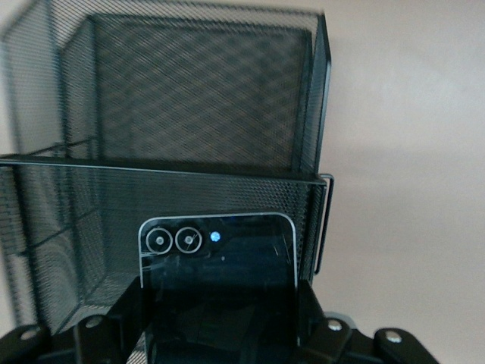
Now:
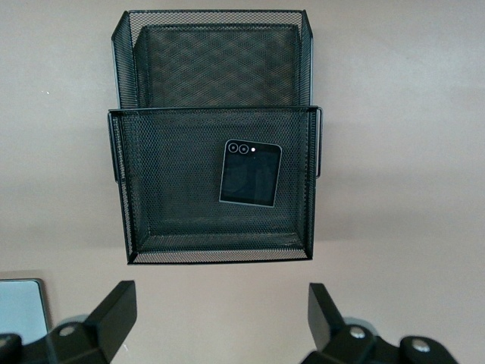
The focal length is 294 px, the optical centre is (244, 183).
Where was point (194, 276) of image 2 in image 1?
hidden
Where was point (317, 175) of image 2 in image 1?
[316, 271]
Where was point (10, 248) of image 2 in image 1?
out of view
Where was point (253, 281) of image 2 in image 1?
hidden
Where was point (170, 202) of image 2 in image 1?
[118, 258]
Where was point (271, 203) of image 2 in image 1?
hidden
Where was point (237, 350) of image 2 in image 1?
out of view
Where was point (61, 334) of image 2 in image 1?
on the gripper
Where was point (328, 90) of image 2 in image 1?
[346, 127]
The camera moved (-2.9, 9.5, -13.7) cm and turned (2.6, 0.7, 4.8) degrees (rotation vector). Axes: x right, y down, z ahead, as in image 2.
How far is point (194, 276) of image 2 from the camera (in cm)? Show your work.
Match in image 1: hidden, so can't triangulate
Depth ≈ 55.9 cm
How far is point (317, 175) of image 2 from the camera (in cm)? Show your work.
Match in image 1: (316, 271)
Lens distortion: small
Corrected for the turn = (316, 271) rotated by (-2.6, -0.7, -4.8) degrees = (321, 279)
Shift in y = 279 − 175 = 104 px
Pixels from centre = 279 − 183 = 96 px
Depth = (focal length × move down − pixels from centre × move ahead) / shift = (294 × 9.5 − 96 × (-13.7)) / 104 = (2793 − (-1315.2)) / 104 = 4108.2 / 104 = 39.5 cm
